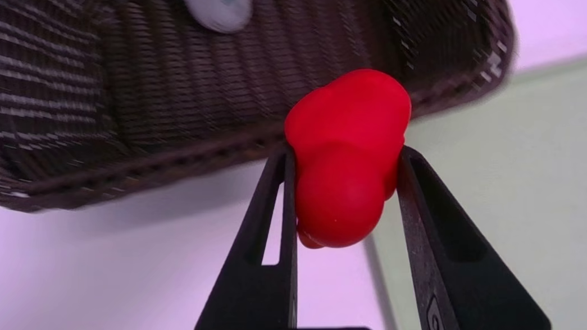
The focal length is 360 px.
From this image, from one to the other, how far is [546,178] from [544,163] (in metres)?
0.011

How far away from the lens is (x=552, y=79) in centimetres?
27.4

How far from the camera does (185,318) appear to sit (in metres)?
0.277

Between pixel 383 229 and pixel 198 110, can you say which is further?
pixel 198 110

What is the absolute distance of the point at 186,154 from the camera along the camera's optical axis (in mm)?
191

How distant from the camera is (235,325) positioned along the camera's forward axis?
0.064 meters

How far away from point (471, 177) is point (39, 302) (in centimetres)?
34.8

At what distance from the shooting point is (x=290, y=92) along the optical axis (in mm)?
288

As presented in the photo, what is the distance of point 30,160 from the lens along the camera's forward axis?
0.215m

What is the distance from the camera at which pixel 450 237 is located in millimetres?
82

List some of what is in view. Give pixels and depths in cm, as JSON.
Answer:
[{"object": "red duck", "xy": [348, 155], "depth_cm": 10.4}]

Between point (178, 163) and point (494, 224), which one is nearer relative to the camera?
point (178, 163)

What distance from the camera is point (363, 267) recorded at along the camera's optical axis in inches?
10.60

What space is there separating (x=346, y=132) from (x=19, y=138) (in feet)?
0.673

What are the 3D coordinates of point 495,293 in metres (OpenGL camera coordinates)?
(0.038, -0.024, -0.065)

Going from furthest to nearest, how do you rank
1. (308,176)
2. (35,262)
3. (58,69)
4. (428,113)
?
(35,262), (58,69), (428,113), (308,176)

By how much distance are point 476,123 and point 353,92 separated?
0.203m

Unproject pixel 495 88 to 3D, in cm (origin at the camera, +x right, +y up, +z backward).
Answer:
(10.5, 4.0, -18.0)
